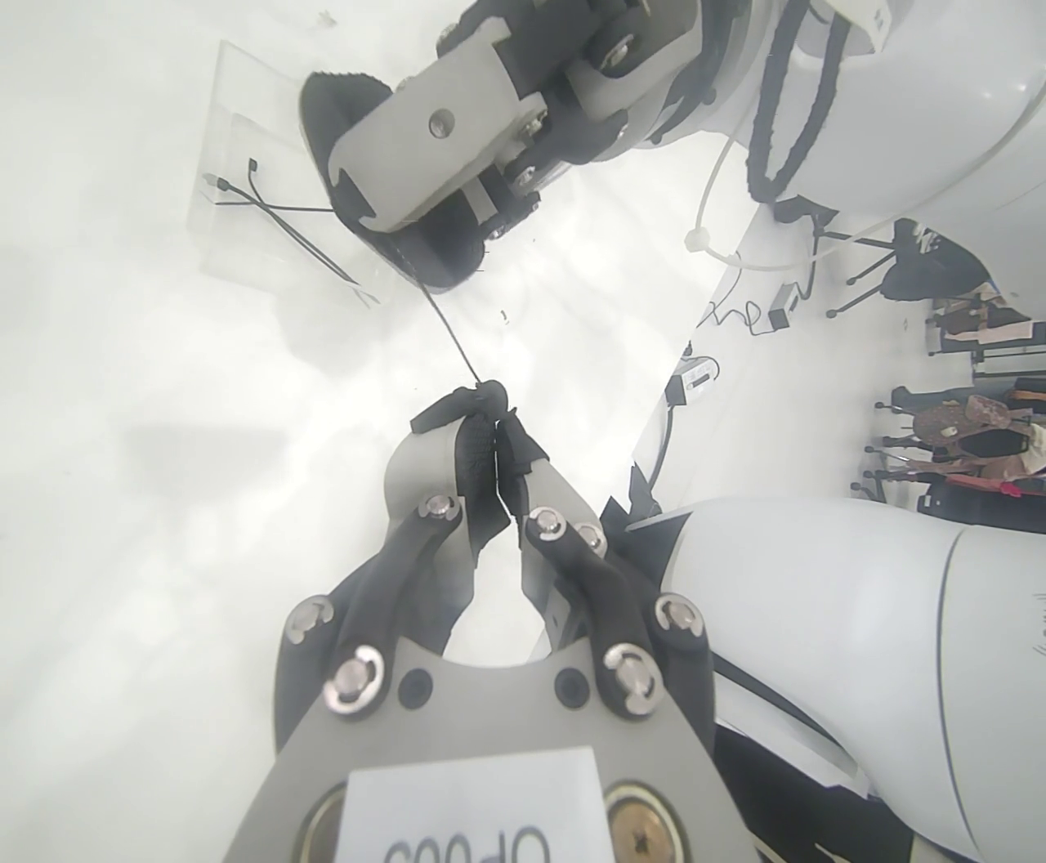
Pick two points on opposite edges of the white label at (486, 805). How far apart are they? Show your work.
Actual span ≈ 3.4 cm
Endpoints: (345, 805), (603, 805)
Span in pixels = 603 − 345 = 258 px
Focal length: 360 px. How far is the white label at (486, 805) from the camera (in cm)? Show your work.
Depth = focal length × actual span ÷ span in pixels = 360 × 3.4 ÷ 258 = 4.7 cm
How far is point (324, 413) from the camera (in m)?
0.233
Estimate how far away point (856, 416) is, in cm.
303.6
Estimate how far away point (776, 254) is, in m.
2.108
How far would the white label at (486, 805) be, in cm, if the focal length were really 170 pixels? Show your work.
Depth = focal length × actual span ÷ span in pixels = 170 × 3.4 ÷ 258 = 2.2 cm
